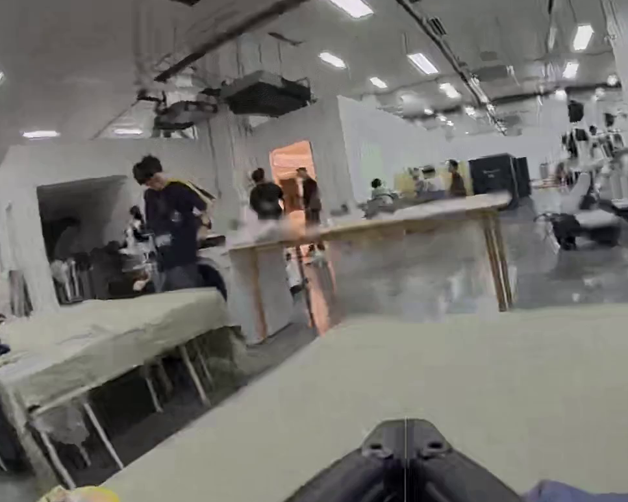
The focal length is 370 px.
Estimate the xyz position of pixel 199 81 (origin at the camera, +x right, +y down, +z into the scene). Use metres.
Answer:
(-2.486, -3.400, 6.963)

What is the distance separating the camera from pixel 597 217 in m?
2.80

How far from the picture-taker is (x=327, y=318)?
2957mm

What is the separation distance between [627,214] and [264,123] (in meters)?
7.13

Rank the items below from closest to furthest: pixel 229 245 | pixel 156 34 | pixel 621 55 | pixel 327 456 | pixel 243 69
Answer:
1. pixel 327 456
2. pixel 229 245
3. pixel 621 55
4. pixel 156 34
5. pixel 243 69

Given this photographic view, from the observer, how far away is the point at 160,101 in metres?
6.54

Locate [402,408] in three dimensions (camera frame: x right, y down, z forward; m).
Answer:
(0.156, 0.298, 0.638)

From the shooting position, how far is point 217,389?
1.94m

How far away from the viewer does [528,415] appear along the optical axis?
0.49 m

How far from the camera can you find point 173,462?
626 mm

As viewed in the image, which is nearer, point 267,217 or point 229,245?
point 229,245

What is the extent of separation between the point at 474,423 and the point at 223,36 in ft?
18.57

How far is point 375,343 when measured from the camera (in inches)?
39.88

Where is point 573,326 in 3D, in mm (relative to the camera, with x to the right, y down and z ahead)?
(631, 191, 741)

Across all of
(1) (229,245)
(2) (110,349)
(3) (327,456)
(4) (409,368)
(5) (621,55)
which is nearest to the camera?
(3) (327,456)

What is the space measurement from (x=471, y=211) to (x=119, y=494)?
1.69m

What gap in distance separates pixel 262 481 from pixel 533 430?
1.441ft

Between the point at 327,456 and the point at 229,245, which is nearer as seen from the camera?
the point at 327,456

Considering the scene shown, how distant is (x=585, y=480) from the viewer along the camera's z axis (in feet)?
1.02

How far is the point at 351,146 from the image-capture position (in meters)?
7.01

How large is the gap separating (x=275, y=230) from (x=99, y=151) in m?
5.75

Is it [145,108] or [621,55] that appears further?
[145,108]

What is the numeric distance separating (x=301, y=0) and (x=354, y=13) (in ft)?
2.36
